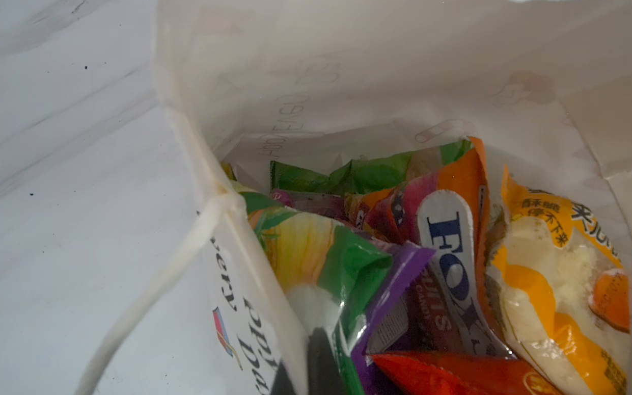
Query: What distance is the spot at pixel (46, 238) from the camera at?
Result: Close to 29.3 cm.
Query: What's the camera depth reading for the spot at pixel (92, 256)?
Result: Looks like 29.8 cm.
Query: If you measured straight from the spot at pixel (369, 196) to the spot at pixel (74, 164) with a ruler, what would you get?
Result: About 27.6 cm apart.
Query: Please tell me the depth of the spot at pixel (74, 164) as seen from the camera.
Result: The camera is 30.8 cm from the spot at pixel (74, 164).
Query: How far does the camera sit from the spot at pixel (369, 196)?
Result: Estimated at 20.7 cm.
Query: How far does the spot at pixel (526, 319) lie from the point of view of this shot?
Result: Estimated at 13.9 cm.
Query: What depth does the camera see the spot at pixel (374, 363) at?
Result: It's roughly 13.2 cm from the lens.
